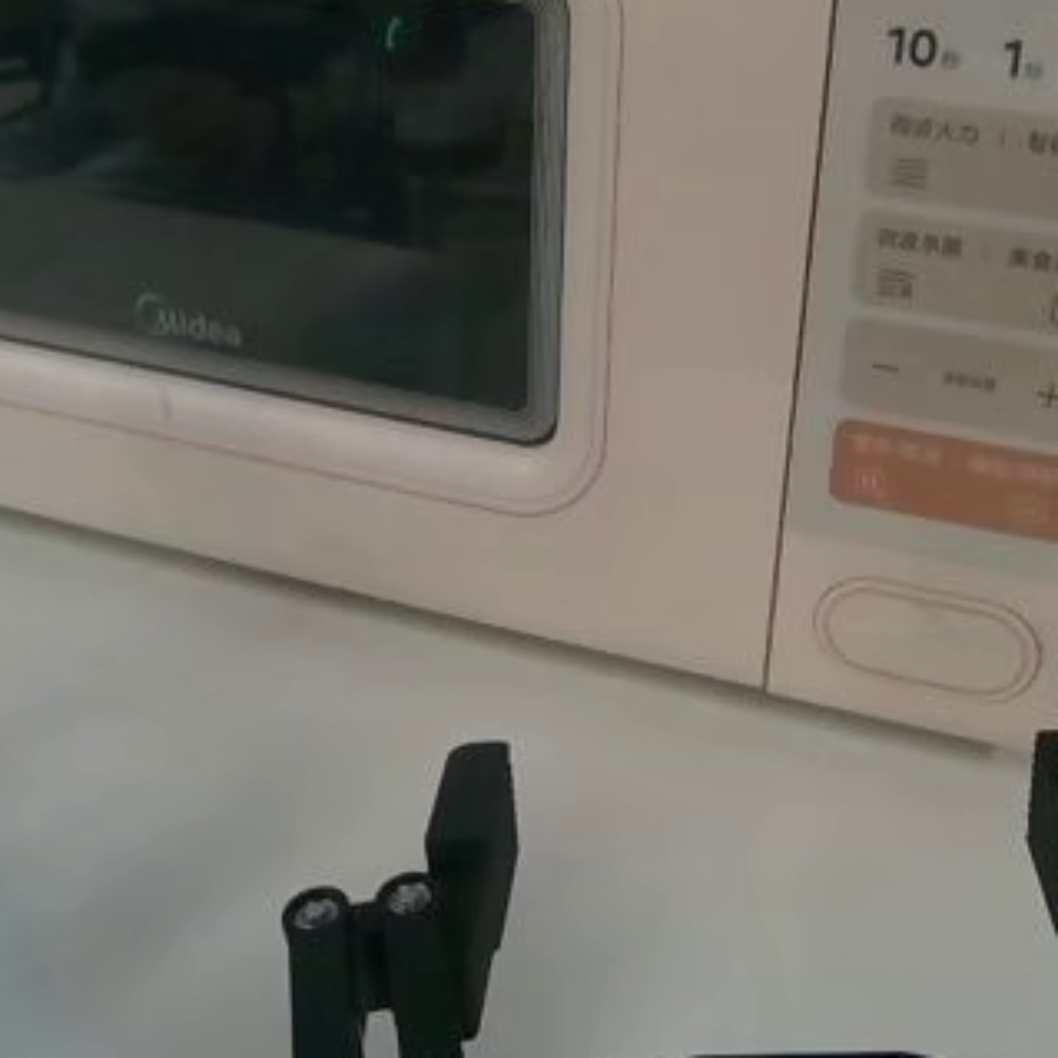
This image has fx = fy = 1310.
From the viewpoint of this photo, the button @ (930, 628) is 0.334m away.
